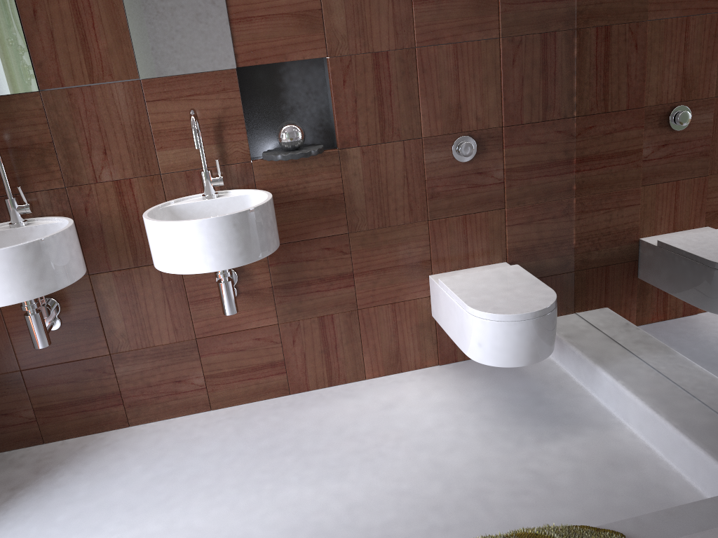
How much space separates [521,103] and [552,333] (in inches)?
34.5

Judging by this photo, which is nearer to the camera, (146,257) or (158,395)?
(146,257)

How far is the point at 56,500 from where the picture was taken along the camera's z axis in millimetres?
2045

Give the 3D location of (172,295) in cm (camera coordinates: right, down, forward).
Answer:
(-69, 10, 230)

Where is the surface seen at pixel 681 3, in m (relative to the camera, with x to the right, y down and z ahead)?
(0.91, -0.75, 1.75)

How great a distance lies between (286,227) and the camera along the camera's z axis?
7.56 ft

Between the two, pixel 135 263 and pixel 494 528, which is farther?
pixel 135 263

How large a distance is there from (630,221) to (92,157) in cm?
185

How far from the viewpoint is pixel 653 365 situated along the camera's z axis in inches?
85.4

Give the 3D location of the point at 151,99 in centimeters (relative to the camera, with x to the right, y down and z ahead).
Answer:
(-70, -57, 208)

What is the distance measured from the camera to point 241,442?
7.37 feet

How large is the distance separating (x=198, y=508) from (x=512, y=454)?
39.9 inches

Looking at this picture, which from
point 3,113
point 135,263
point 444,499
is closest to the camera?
point 444,499

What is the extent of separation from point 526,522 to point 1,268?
164 centimetres

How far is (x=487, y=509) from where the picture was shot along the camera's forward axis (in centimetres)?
179

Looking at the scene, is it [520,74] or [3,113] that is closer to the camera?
[3,113]

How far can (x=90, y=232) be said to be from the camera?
2171mm

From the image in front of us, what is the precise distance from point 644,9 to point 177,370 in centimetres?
203

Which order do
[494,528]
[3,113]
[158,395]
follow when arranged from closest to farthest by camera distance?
1. [494,528]
2. [3,113]
3. [158,395]

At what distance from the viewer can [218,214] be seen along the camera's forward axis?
2160 mm

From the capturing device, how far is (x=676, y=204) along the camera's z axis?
1910 mm

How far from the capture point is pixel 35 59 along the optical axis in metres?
1.98

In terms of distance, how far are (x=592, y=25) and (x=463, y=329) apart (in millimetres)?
1160
